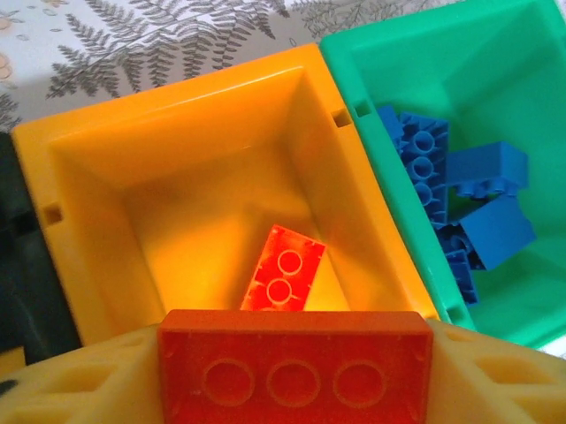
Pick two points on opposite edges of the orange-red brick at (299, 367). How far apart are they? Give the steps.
True size: about 6.0 cm
Opposite edges: (160, 367), (430, 367)
Apparent size = 430 - 160 = 270 px
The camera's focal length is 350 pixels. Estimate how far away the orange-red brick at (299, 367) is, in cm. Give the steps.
Depth = focal length * true size / apparent size = 350 * 6.0 / 270 = 7.8 cm
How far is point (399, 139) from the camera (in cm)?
19.5
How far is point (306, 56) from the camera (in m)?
0.140
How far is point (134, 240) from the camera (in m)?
0.184
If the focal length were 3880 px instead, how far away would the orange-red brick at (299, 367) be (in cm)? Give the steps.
Depth = focal length * true size / apparent size = 3880 * 6.0 / 270 = 86.2 cm
